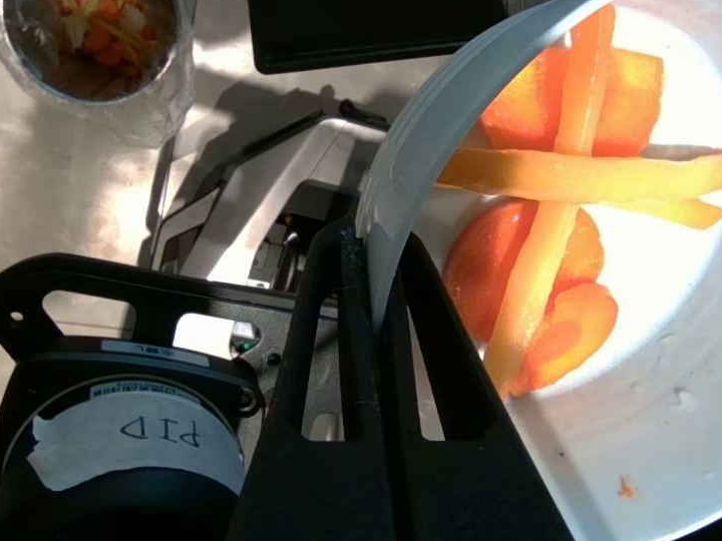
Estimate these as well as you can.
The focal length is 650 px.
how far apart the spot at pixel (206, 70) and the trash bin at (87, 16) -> My estimate is 25.9 cm.
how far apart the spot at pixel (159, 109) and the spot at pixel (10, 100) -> My estimate is 34.2 cm.
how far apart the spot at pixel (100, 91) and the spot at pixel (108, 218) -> My estimate is 35.0 cm.
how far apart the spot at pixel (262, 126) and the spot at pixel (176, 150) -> My estimate is 14.6 cm.
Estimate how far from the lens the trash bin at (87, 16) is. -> 77.7 cm, roughly.
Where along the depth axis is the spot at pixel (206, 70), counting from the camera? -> The spot at pixel (206, 70) sits about 102.1 cm away.
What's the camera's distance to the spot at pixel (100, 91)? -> Approximately 75.4 cm.
